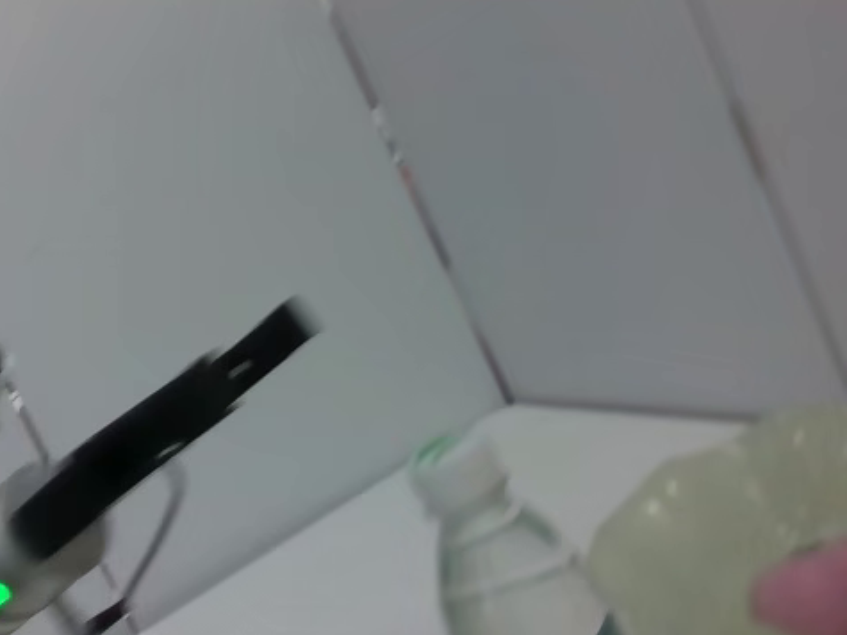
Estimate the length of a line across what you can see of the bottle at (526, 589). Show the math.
True size ≈ 5.4 cm
Edge pixels: (446, 628), (578, 565)
Apparent size = sqrt((578 - 446)^2 + (628 - 565)^2) = 146 px
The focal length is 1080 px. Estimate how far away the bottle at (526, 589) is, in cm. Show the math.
Depth = focal length * true size / apparent size = 1080 * 5.4 / 146 = 39.9 cm
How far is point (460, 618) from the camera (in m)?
0.40
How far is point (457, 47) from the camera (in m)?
0.84
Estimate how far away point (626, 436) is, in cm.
83.3
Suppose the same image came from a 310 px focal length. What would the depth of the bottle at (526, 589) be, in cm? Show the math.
Depth = focal length * true size / apparent size = 310 * 5.4 / 146 = 11.5 cm
